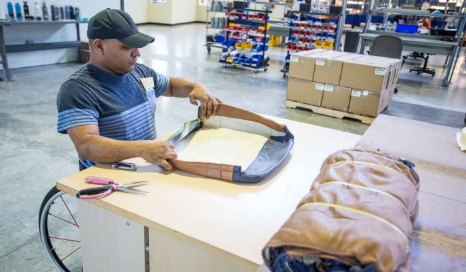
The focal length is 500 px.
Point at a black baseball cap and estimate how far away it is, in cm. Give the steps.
Location: (117, 28)
Edges: (89, 20), (153, 40)
Size in pixels = √((153 − 89)² + (40 − 20)²) = 67 px
Real size ≈ 25.9 cm
Depth = focal length × real size ÷ size in pixels = 500 × 25.9 ÷ 67 = 193.3 cm
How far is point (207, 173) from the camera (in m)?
1.746
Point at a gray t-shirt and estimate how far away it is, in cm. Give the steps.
Location: (111, 102)
Edges: (56, 104), (166, 90)
Size in pixels = √((166 − 56)² + (104 − 90)²) = 111 px
Real size ≈ 44.3 cm
Depth = focal length × real size ÷ size in pixels = 500 × 44.3 ÷ 111 = 199.5 cm
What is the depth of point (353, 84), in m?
4.882
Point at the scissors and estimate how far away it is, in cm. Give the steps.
Location: (108, 188)
Edges: (76, 193), (148, 183)
Size in pixels = √((148 − 76)² + (193 − 183)²) = 73 px
Real size ≈ 24.0 cm
Depth = focal length × real size ÷ size in pixels = 500 × 24.0 ÷ 73 = 164.4 cm
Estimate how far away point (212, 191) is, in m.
1.678
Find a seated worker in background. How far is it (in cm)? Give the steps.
Location: (120, 96)
Edges: (114, 10), (124, 159)
Size in pixels = √((124 − 114)² + (159 − 10)²) = 149 px
Real size ≈ 59.3 cm
Depth = focal length × real size ÷ size in pixels = 500 × 59.3 ÷ 149 = 199.0 cm
